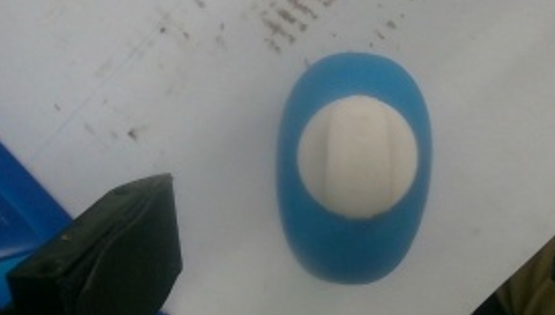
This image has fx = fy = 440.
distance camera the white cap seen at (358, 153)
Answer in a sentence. Seen from the camera, the white cap seen at (358, 153) lies at a depth of 109 millimetres.
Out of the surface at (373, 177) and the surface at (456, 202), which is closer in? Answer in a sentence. Between the surface at (373, 177) and the surface at (456, 202), the one closer to the camera is the surface at (373, 177).
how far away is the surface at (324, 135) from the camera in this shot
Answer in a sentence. The surface at (324, 135) sits 112 millimetres from the camera.
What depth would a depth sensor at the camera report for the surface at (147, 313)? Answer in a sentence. The range from the camera to the surface at (147, 313) is 87 millimetres.
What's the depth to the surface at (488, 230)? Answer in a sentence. The surface at (488, 230) is at a depth of 294 millimetres.
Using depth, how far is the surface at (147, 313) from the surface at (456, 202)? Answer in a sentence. Measured point to point, the surface at (147, 313) and the surface at (456, 202) are 257 millimetres apart.
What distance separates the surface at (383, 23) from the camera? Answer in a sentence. The distance from the camera to the surface at (383, 23) comes out to 299 millimetres.
